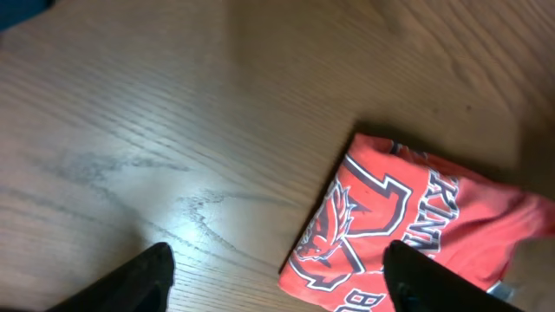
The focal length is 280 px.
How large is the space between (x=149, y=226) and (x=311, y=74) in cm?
19.9

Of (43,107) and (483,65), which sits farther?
(483,65)

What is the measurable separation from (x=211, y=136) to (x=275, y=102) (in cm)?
6.2

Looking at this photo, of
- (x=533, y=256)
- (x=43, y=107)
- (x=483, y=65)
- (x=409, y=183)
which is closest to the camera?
(x=43, y=107)

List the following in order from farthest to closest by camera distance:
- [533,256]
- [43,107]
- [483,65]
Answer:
[533,256] > [483,65] > [43,107]

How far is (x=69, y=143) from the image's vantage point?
8.58 inches

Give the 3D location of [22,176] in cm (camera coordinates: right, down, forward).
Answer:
(-20.2, 1.6, 21.9)

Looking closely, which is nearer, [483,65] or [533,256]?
[483,65]

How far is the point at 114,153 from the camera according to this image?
228 mm

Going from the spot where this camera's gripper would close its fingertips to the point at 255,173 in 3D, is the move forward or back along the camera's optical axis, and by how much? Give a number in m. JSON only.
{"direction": "forward", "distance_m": 0.166}

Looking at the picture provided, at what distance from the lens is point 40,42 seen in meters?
0.192

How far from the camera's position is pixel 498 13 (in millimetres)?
258

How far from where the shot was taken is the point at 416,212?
0.857 ft

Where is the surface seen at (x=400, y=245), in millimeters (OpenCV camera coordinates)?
(37, 27, 86)

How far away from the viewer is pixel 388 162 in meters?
0.244

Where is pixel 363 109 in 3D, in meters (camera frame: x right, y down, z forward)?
(0.078, -0.044, 0.263)

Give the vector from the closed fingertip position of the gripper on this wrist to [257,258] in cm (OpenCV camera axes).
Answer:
(-2.2, 7.3, 20.0)

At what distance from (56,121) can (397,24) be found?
28.6 cm

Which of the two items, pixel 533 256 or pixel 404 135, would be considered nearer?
pixel 404 135

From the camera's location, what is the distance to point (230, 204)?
0.267 metres

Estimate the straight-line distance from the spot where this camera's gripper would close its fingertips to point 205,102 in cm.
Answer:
16.6

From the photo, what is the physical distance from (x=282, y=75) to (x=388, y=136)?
0.123 m

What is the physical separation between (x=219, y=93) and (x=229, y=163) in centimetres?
6.2

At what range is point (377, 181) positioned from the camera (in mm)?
248

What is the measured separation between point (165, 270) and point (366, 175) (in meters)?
0.195

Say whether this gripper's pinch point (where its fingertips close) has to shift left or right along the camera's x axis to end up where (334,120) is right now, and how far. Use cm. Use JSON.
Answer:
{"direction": "right", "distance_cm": 5.1}

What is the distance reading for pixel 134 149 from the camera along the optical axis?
0.756ft
